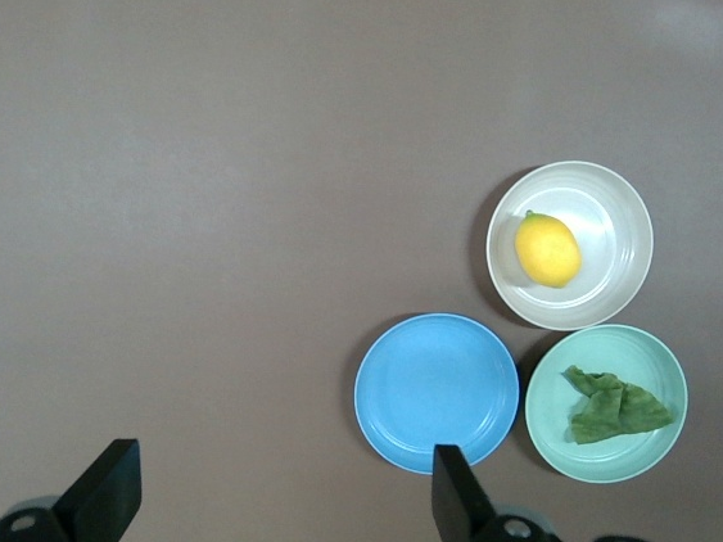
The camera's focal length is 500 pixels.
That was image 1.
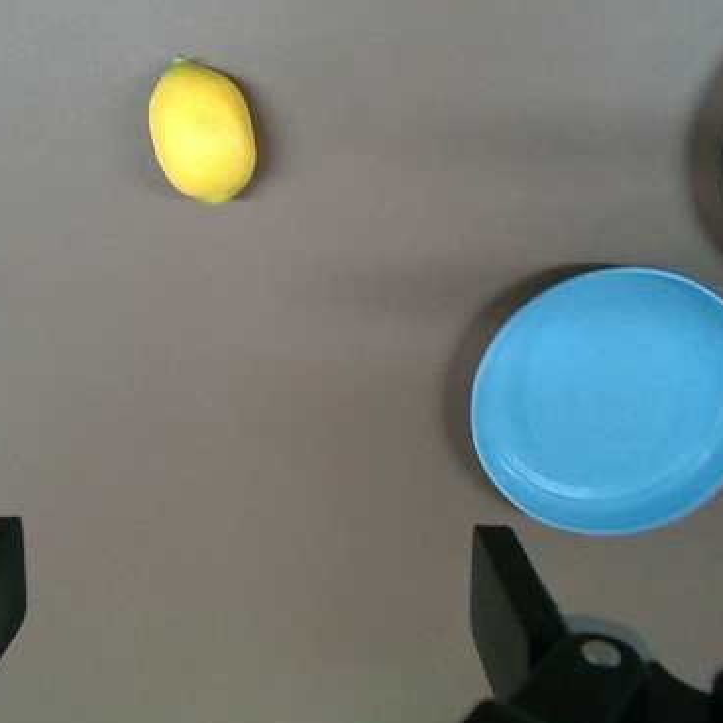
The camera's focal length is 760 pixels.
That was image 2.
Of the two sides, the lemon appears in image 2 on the left.
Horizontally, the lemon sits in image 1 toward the right.
